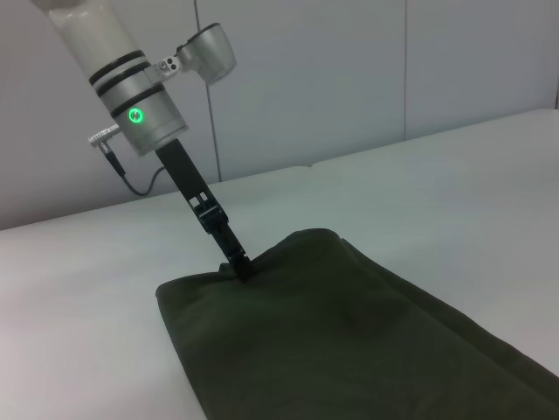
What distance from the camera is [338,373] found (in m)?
0.41

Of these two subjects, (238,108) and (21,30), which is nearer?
(21,30)

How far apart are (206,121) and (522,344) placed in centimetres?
60.9

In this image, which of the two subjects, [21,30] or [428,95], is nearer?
[21,30]

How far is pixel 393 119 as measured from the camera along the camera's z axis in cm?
102.3

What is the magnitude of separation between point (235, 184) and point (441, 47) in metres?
0.48

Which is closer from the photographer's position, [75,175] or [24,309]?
[24,309]

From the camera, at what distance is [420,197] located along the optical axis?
2.464 ft

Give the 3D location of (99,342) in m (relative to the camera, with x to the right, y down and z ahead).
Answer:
(-0.168, 0.119, 0.484)

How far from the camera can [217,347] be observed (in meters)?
0.46

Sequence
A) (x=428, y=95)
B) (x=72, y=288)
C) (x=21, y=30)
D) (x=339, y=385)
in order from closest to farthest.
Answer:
(x=339, y=385)
(x=72, y=288)
(x=21, y=30)
(x=428, y=95)

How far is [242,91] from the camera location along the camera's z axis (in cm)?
88.6

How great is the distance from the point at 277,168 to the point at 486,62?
480 millimetres

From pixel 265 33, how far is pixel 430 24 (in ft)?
1.07

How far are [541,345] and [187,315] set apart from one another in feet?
1.01

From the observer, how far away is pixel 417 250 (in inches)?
23.54

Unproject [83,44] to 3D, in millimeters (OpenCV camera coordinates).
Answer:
(-166, -138, 442)

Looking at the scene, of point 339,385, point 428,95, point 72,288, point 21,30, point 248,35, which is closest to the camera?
point 339,385

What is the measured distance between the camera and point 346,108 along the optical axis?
3.194 ft

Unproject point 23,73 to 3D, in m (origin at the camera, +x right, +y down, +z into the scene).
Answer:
(-0.370, -0.195, 0.757)

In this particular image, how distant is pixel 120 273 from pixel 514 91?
896 mm

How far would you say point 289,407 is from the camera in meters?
0.38

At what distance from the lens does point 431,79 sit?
102.6cm
